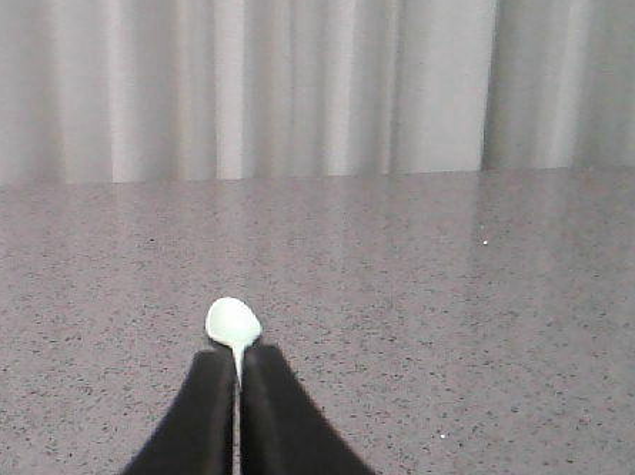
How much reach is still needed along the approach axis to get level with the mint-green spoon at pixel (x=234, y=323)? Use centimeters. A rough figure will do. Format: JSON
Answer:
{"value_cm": 26}
